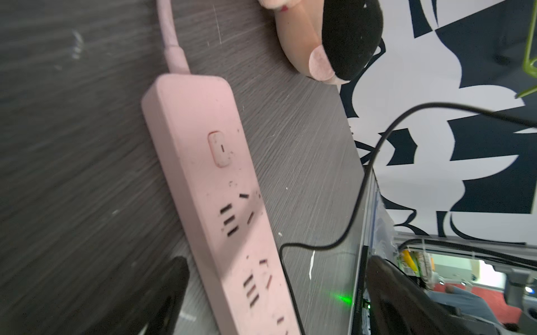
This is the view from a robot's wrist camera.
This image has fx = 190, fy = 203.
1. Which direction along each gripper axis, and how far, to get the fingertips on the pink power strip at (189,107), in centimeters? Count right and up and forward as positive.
(-3.9, 7.0, 2.6)
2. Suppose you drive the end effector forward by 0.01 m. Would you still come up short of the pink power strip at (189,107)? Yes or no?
Yes
